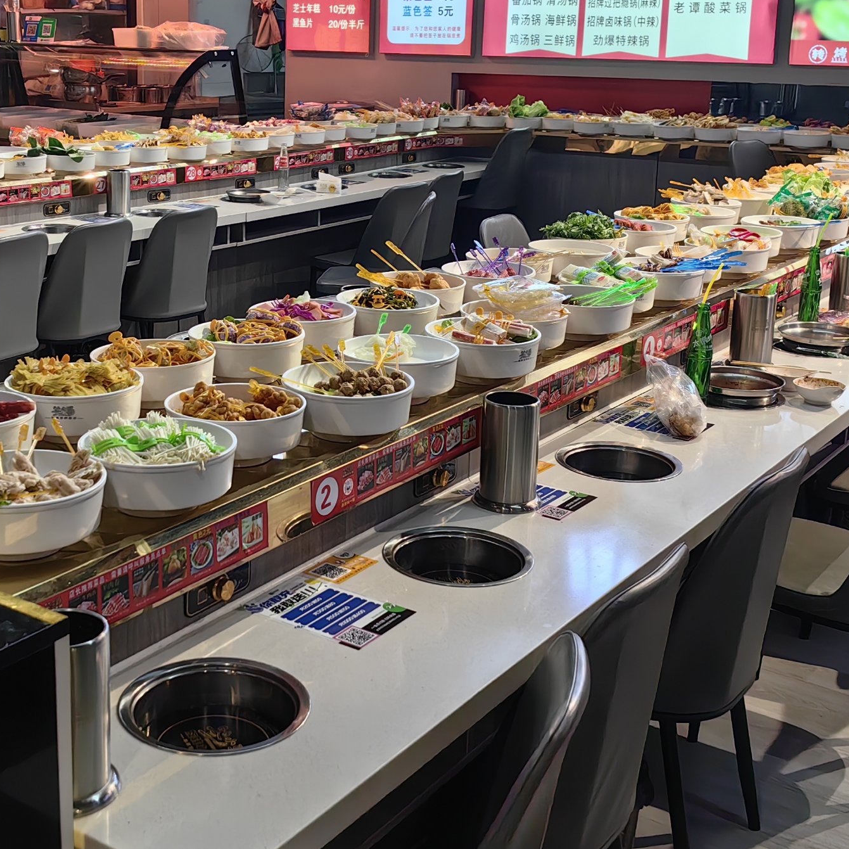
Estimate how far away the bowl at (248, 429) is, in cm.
215.2
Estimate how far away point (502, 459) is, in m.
2.333
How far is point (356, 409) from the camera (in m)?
2.259
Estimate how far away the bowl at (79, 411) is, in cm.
225.8
